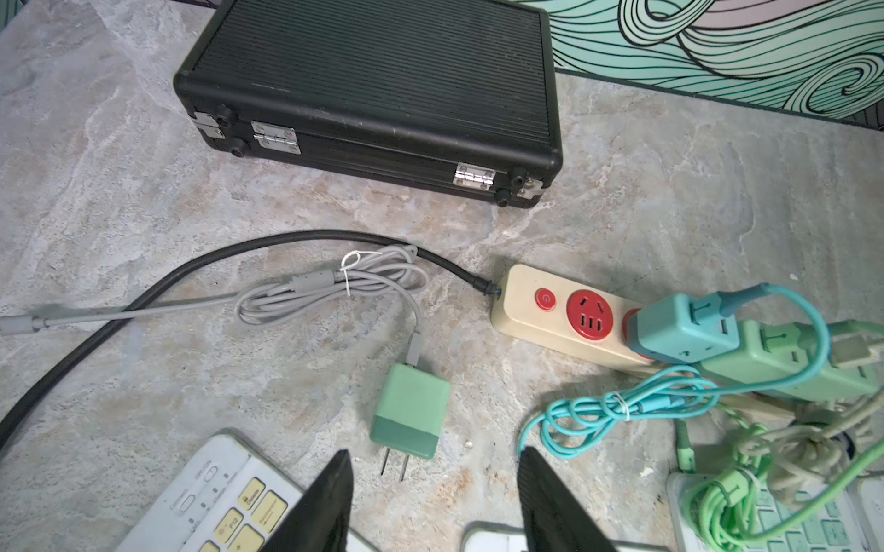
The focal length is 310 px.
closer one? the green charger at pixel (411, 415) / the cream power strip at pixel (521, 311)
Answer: the green charger
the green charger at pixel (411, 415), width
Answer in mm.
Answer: 42 millimeters
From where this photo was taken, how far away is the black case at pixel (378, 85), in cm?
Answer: 25.0 centimeters
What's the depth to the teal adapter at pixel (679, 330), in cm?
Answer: 18.8 centimeters
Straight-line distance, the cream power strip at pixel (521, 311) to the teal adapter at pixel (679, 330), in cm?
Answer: 9.5 centimeters
